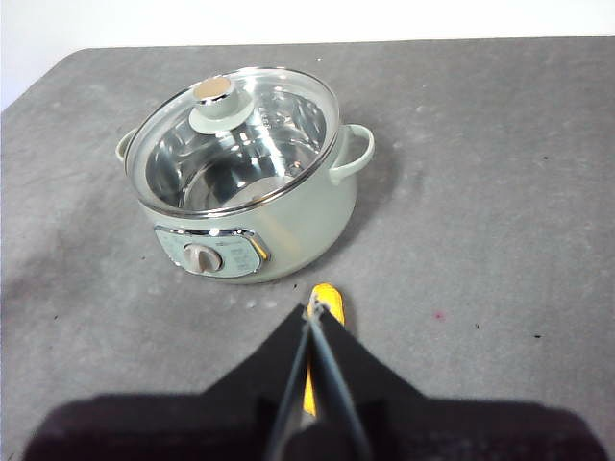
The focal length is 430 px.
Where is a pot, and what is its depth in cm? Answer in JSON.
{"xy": [297, 225], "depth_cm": 43.0}
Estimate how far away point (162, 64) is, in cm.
89.0
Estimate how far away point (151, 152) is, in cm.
49.8
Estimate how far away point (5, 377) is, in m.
0.49
